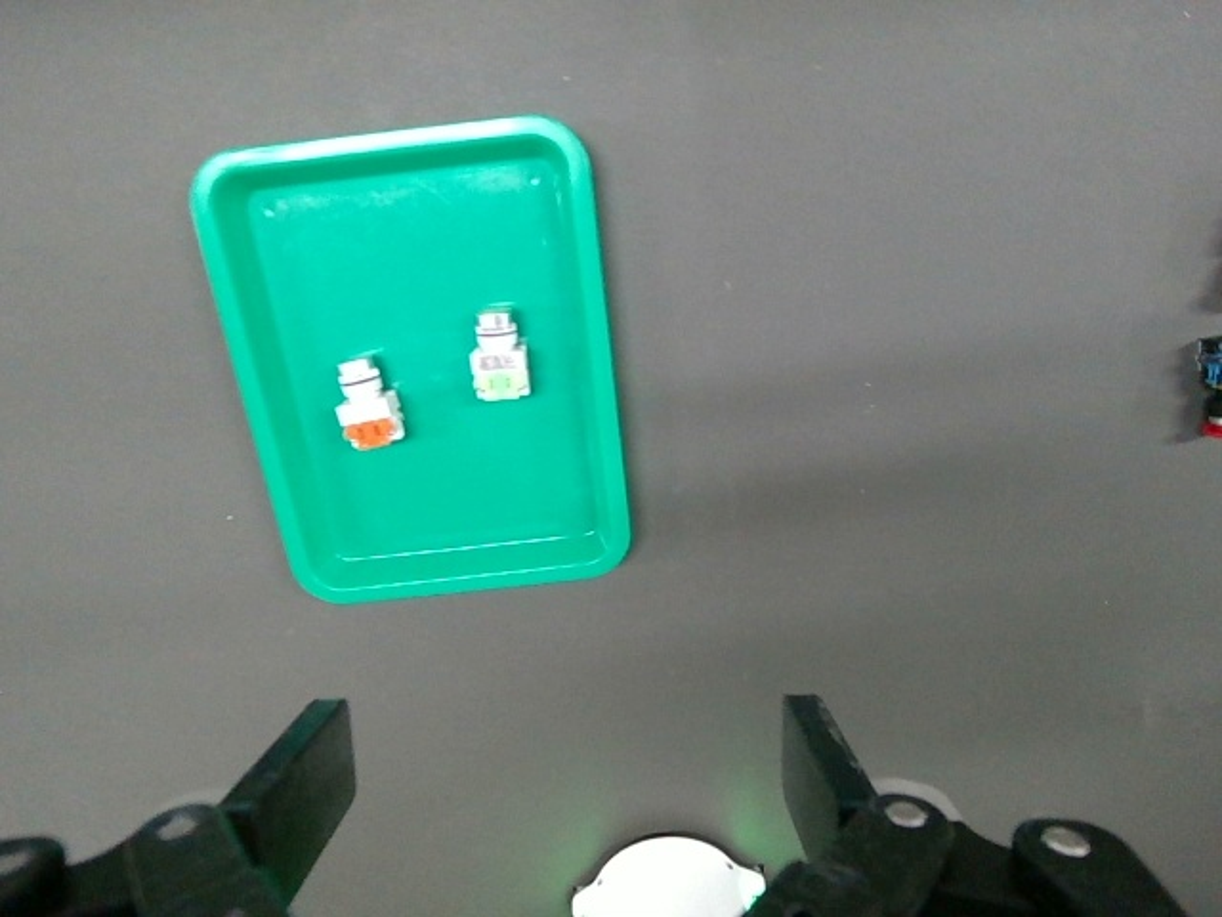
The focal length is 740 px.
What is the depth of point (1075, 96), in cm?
49.9
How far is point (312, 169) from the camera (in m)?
0.492
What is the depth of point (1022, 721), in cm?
66.9
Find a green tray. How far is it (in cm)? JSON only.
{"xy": [350, 247], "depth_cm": 52.0}
